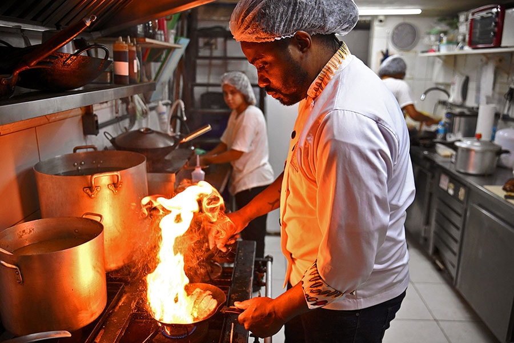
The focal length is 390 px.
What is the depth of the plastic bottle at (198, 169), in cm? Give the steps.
Edges: (197, 154), (197, 182)
Physical span ≈ 16.5 cm
Span in the image = 182 - 154 = 28 px
Depth = focal length × physical span / span in the image = 390 × 16.5 / 28 = 229.8 cm
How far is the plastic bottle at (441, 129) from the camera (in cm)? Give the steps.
Edges: (442, 120), (441, 140)
Physical span ≈ 21.3 cm
Span in the image = √((442 - 441)² + (140 - 120)²) = 20 px
Depth = focal length × physical span / span in the image = 390 × 21.3 / 20 = 415.4 cm
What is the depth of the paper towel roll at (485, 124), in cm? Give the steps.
Edges: (488, 104), (483, 139)
Physical span ≈ 30.6 cm
Span in the image = √((488 - 483)² + (139 - 104)²) = 35 px
Depth = focal length × physical span / span in the image = 390 × 30.6 / 35 = 341.0 cm
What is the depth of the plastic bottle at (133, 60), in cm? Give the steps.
Edges: (129, 36), (132, 83)
Physical span ≈ 22.8 cm
Span in the image = √((132 - 129)² + (83 - 36)²) = 47 px
Depth = focal length × physical span / span in the image = 390 × 22.8 / 47 = 189.2 cm
